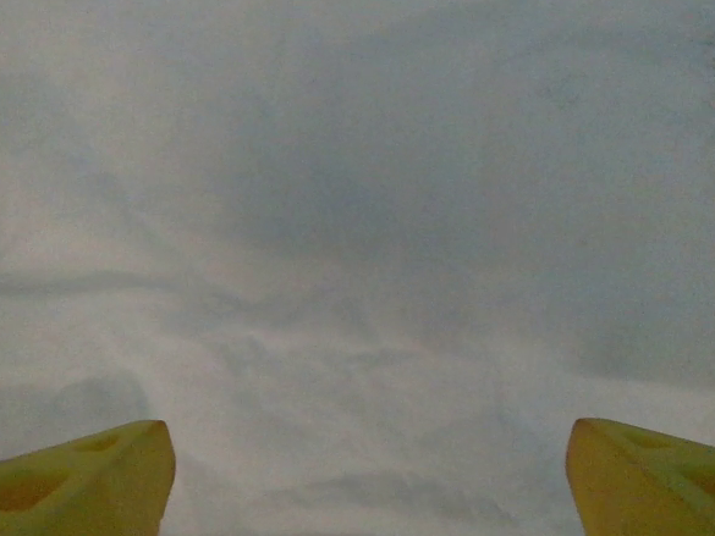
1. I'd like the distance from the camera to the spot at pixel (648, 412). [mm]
108 mm
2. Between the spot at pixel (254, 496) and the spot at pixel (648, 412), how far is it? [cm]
10.0 cm
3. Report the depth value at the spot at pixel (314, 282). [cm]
11.5 cm
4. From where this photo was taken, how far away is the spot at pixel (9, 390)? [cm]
12.6 cm
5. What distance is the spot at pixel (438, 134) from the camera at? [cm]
10.3 cm
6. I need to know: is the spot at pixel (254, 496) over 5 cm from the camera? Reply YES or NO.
YES
